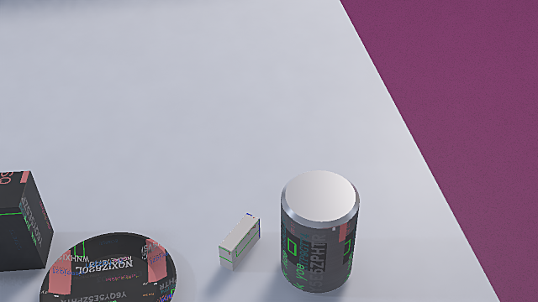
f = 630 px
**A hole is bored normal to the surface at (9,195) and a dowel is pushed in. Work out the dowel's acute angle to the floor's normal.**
0°

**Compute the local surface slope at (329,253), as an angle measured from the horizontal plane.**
90°

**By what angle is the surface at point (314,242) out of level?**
90°

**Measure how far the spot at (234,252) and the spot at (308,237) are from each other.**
10.3 cm

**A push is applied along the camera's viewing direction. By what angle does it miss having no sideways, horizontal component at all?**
47°

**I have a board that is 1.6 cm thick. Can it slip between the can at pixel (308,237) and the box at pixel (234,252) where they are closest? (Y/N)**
Y

